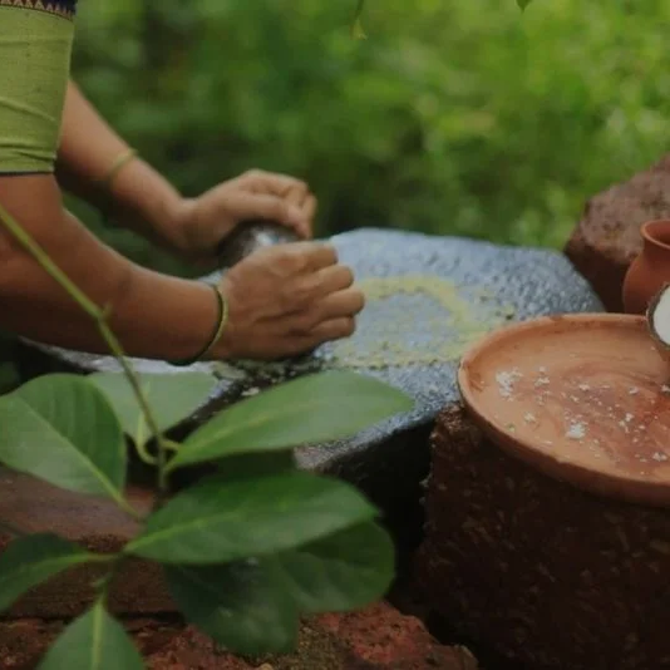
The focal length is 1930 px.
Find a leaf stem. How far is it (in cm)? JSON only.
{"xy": [5, 221], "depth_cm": 93.6}
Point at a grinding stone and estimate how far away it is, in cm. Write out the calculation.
Position in the image: (408, 329)
Endpoints: (77, 369), (574, 269)
Size in pixels = √((574 − 77)² + (369 − 269)²) = 507 px
Real size ≈ 44.4 cm
Distance from the camera = focal length × real size / size in pixels = 1930 × 44.4 / 507 = 169.0 cm
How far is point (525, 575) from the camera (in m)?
1.29
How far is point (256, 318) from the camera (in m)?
1.48
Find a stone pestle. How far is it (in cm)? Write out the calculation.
Position in the image: (254, 244)
Endpoints: (244, 223), (306, 360)
Size in pixels = √((306 − 244)² + (360 − 223)²) = 150 px
Real size ≈ 13.0 cm
Distance from the camera = focal length × real size / size in pixels = 1930 × 13.0 / 150 = 167.3 cm
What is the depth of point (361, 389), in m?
0.95
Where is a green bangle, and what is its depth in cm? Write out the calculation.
Position in the image: (215, 333)
Endpoints: (183, 366), (226, 299)
Size in pixels = √((226 − 183)² + (366 − 299)²) = 80 px
Real size ≈ 5.9 cm
Distance from the camera = focal length × real size / size in pixels = 1930 × 5.9 / 80 = 142.3 cm
